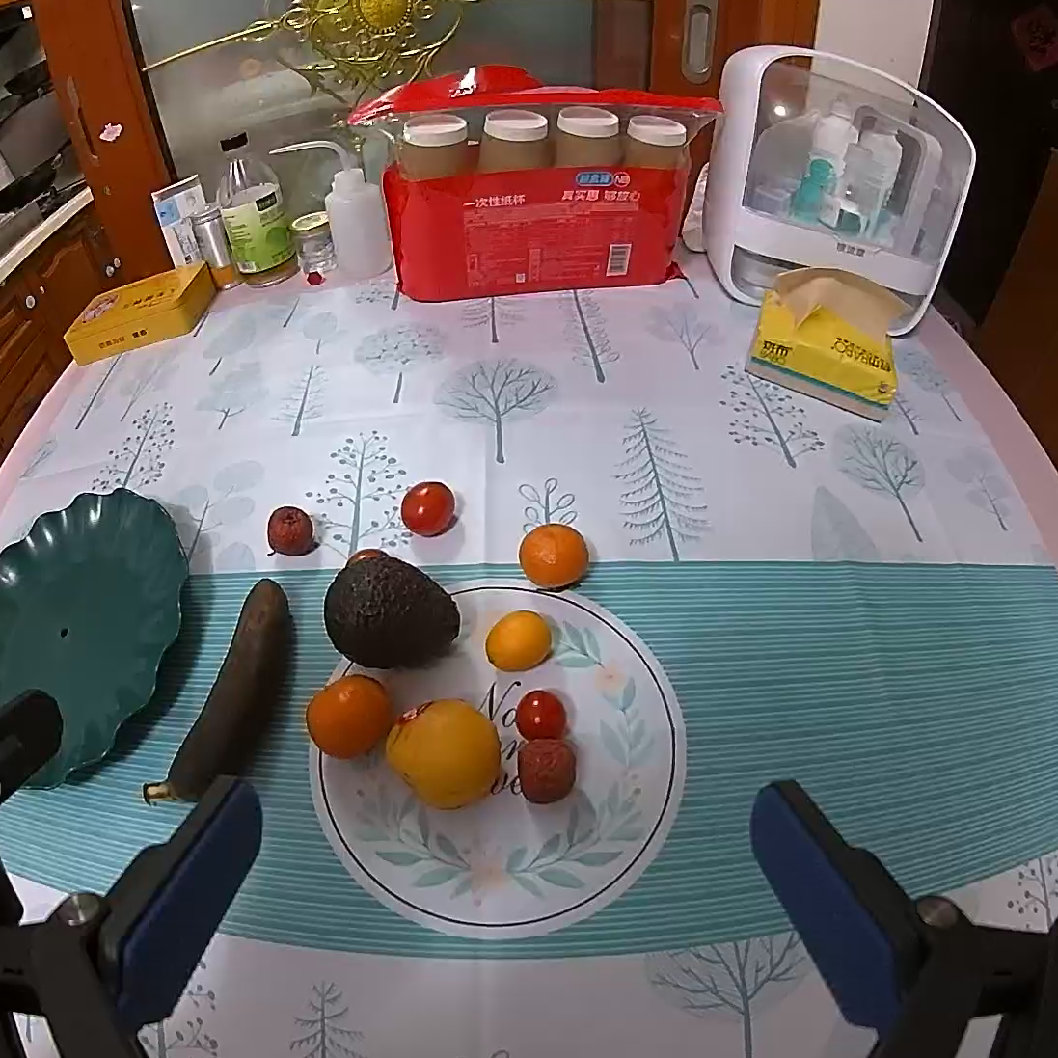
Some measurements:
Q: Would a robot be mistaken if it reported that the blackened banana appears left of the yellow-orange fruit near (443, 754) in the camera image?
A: no
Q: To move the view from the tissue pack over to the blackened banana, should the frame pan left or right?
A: left
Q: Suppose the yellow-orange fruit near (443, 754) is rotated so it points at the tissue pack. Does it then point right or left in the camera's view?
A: right
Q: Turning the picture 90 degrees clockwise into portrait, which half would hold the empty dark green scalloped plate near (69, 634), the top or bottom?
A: top
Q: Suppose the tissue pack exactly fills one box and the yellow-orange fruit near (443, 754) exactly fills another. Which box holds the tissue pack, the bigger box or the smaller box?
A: the bigger box
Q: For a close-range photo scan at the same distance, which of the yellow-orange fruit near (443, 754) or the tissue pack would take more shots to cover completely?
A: the tissue pack
